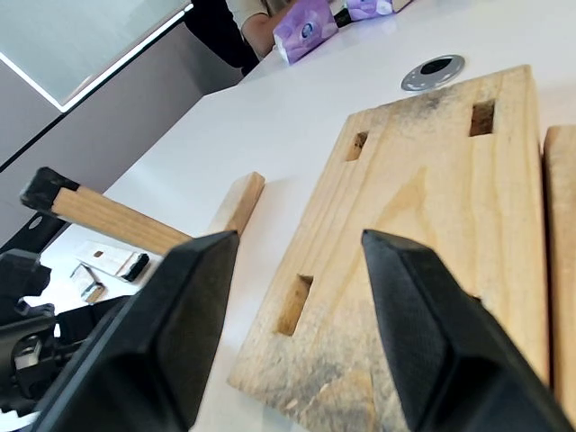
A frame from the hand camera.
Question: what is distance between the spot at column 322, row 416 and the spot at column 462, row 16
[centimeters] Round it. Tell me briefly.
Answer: Best guess: 43 cm.

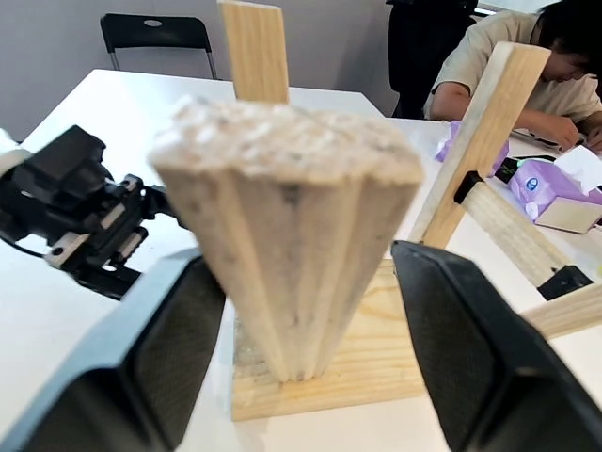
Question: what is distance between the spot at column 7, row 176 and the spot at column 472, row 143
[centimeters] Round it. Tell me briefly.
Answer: Best guess: 31 cm.

